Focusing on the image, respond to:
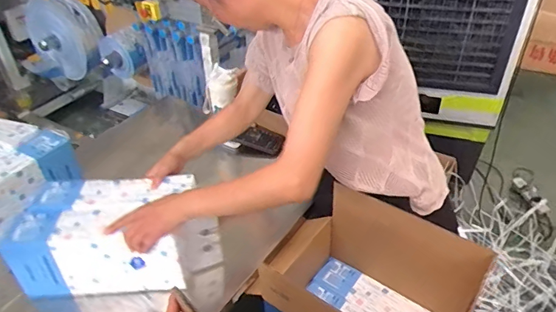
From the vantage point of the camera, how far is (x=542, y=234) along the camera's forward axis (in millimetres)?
1962

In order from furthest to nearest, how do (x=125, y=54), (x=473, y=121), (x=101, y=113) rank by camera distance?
(x=101, y=113)
(x=125, y=54)
(x=473, y=121)

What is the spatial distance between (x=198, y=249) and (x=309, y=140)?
347 millimetres

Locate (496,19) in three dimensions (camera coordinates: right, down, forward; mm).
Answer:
(819, -513, 1600)

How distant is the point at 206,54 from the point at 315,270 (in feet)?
3.266

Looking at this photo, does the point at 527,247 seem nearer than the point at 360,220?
No

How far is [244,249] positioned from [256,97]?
0.372m

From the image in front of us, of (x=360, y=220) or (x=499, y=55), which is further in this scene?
(x=499, y=55)

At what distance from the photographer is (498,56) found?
1649 mm

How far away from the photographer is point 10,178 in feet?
3.011

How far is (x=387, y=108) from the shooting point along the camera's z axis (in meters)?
0.796

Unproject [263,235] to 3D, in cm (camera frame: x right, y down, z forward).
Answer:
(-3.5, 19.3, 104.3)

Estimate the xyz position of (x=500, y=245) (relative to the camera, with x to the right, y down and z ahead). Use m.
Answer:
(1.000, 0.401, 1.927)

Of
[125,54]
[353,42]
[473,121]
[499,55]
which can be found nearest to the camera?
[353,42]

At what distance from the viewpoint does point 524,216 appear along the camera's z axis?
204.2 centimetres

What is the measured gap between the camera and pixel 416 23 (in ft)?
5.509

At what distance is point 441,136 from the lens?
6.280ft

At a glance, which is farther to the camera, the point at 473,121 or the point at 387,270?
the point at 473,121

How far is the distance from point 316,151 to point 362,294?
1.528 ft

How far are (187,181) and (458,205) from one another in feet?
5.149

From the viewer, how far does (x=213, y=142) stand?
103.6 cm

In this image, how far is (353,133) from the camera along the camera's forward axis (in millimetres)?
796

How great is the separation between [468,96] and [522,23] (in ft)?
1.109
